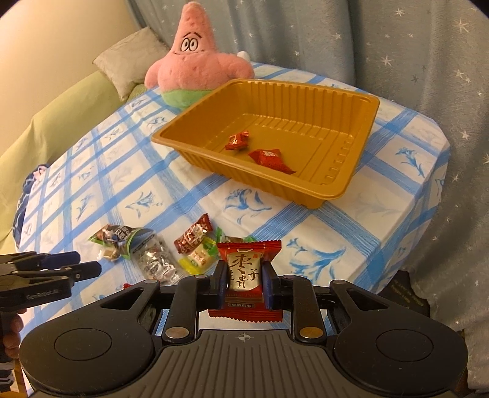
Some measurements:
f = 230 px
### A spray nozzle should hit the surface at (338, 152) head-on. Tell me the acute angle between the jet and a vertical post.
about 1 deg

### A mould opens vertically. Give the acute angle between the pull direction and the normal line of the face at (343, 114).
about 75 deg

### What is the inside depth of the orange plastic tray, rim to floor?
about 66 millimeters

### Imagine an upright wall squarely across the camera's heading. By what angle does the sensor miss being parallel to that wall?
about 48 deg

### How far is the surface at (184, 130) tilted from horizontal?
about 75 deg

